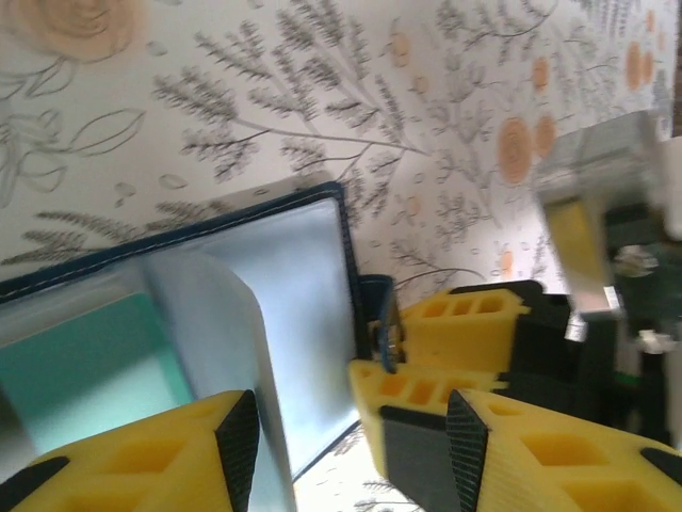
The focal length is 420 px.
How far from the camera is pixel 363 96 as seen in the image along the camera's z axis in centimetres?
16.6

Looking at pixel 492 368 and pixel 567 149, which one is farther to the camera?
pixel 492 368

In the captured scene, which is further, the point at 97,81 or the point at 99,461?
the point at 97,81

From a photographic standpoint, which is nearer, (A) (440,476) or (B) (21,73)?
(B) (21,73)

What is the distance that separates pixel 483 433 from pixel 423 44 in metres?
0.17

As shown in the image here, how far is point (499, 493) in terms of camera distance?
0.07m

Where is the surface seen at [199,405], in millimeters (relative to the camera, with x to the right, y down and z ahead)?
(-29, 29, 82)

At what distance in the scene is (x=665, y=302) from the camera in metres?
0.09

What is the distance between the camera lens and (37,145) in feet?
0.33

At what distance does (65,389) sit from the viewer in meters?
0.10

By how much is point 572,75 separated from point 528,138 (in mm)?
77

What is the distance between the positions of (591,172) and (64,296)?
12.3 centimetres

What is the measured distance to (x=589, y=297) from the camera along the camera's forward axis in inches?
3.76

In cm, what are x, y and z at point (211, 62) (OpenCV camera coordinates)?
(-4.1, -5.9, 12.6)

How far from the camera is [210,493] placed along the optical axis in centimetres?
6.6

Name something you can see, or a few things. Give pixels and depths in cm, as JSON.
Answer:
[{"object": "loose sleeve page", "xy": [218, 320], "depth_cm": 10.5}, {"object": "teal credit card", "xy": [75, 373], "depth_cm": 10.0}]

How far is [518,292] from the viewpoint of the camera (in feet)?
0.51
